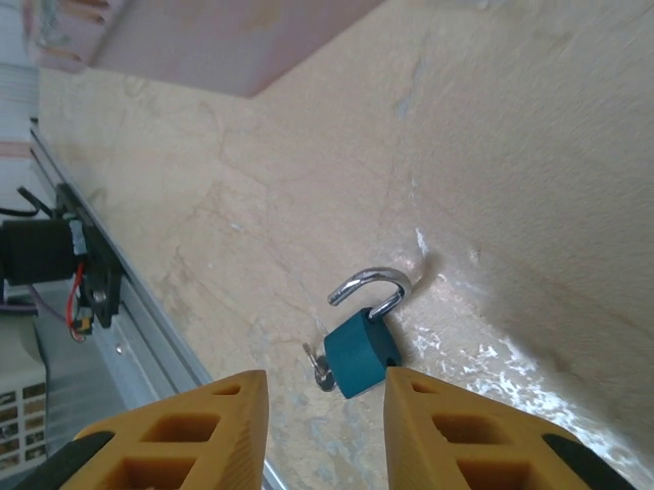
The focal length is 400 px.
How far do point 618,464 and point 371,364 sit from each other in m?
0.07

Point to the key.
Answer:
(323, 368)

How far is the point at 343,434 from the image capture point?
161mm

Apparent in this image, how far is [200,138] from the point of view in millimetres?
226

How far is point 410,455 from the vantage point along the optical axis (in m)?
0.07

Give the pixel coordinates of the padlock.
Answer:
(361, 353)

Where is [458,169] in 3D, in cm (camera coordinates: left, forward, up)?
(-3.9, 11.7, 2.1)

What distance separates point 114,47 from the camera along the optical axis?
0.13 m

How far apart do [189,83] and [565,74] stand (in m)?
0.13

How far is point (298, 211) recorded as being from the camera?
0.17 metres

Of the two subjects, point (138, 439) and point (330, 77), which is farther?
point (330, 77)

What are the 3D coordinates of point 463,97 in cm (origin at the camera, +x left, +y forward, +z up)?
(-4.0, 11.5, 4.2)

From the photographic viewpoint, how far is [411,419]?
69 mm

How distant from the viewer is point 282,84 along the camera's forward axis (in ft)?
0.56

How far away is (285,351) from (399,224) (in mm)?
87

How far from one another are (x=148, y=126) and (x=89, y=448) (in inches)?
10.26

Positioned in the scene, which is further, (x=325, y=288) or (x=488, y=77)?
(x=325, y=288)

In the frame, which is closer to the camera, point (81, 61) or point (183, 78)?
point (81, 61)

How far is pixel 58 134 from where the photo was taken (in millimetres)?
473
